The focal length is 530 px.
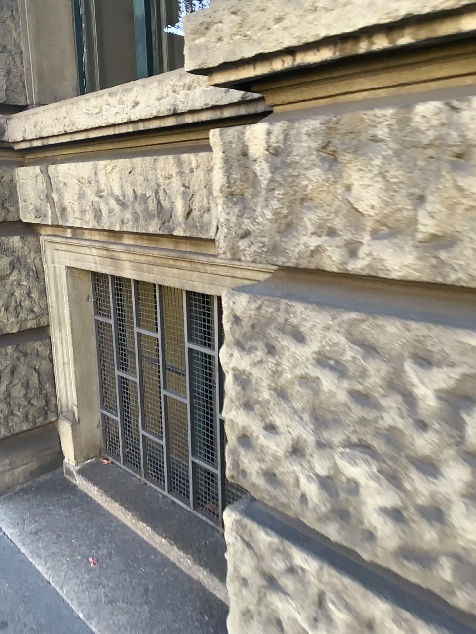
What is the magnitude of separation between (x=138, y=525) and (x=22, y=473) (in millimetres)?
778

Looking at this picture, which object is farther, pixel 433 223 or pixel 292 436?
pixel 292 436

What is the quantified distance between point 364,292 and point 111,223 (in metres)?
1.28

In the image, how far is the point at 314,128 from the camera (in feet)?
2.80

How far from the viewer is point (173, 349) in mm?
2160

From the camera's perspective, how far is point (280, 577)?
1.10 metres

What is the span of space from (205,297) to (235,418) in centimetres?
95

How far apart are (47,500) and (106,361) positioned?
0.70m

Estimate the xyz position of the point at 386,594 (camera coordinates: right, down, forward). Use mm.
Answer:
(265, 504, 934)

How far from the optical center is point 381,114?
2.56ft

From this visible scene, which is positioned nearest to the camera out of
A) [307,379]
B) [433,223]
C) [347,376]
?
[433,223]

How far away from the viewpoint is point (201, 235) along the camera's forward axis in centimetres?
161

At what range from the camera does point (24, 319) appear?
2.54 metres

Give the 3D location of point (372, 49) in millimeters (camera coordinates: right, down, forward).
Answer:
(187, -362, 731)

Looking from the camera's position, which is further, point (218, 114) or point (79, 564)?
point (79, 564)

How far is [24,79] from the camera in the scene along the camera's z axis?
7.62ft

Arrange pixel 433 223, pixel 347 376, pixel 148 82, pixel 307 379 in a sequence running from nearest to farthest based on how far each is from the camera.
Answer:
pixel 433 223
pixel 347 376
pixel 307 379
pixel 148 82

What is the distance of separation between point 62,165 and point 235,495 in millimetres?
1479

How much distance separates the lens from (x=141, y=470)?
2.49 metres

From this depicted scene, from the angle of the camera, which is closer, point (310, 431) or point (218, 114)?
point (310, 431)

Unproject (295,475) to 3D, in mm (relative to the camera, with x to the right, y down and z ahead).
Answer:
(112, 319, 1017)

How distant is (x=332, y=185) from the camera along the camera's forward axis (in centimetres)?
85

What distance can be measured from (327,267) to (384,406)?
0.79 feet
